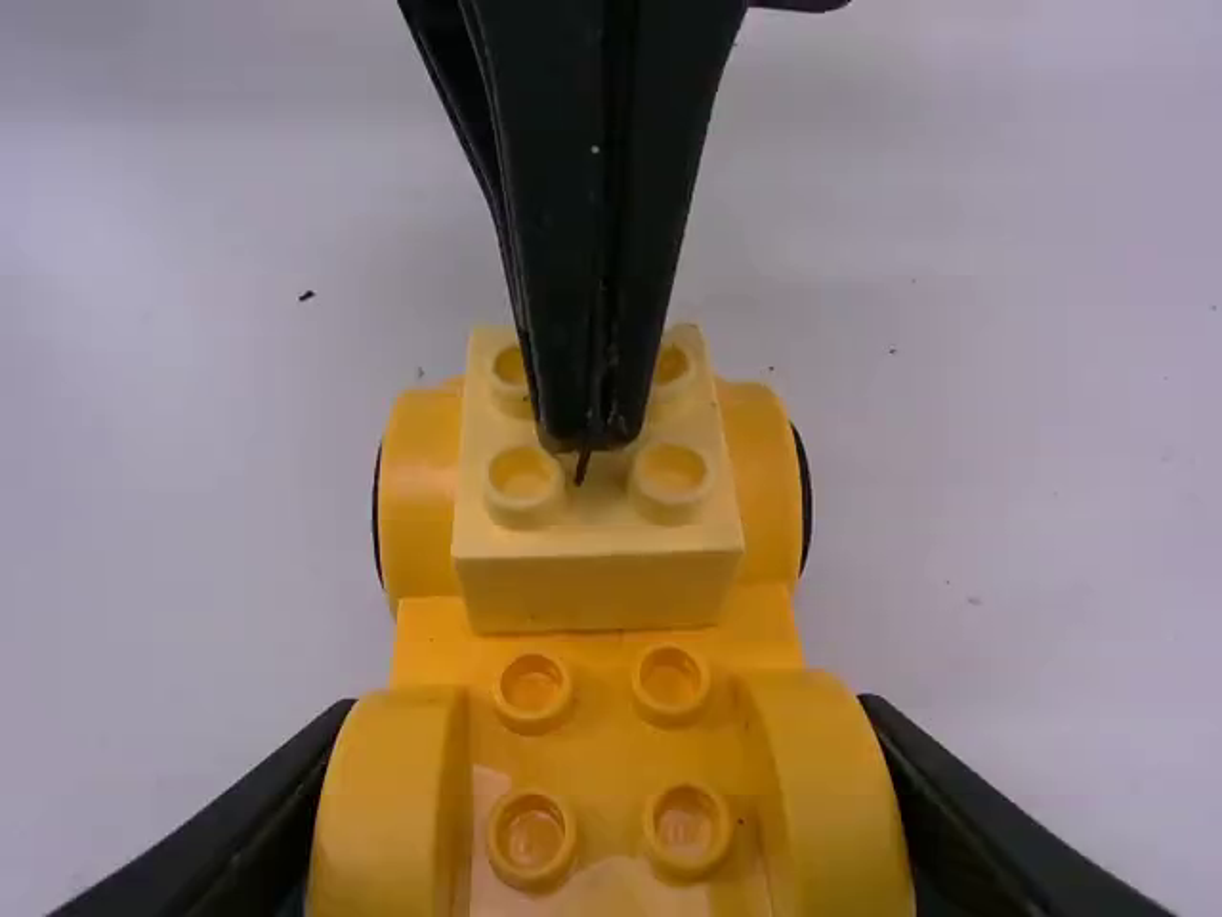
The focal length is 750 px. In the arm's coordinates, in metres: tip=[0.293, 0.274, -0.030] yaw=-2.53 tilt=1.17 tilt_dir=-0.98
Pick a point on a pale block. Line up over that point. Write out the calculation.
Pale block: pixel (596, 598)
Going straight down, the gripper lands at: (619, 742)
Offset right in the picture ~ -0.003 m
Offset up in the picture ~ 0.010 m
Picture right, in the arm's axes = (cos(yaw), sin(yaw)) = (cos(-2.53), sin(-2.53)) = (-0.819, -0.574)
Picture up, in the arm's axes = (-sin(yaw), cos(yaw)) = (0.574, -0.819)
Move = offset right * picture right + offset up * picture up = -0.003 * (-0.819, -0.574) + 0.010 * (0.574, -0.819) = (0.008, -0.006) m
Goal = tip + move = (0.293, 0.274) + (0.008, -0.006) = (0.301, 0.268) m
Distance to move = sqrt(0.008**2 + (-0.006)**2) = 0.010 m
Lined up before the move (within 0.02 m)? 0.010 < 0.02, so yes
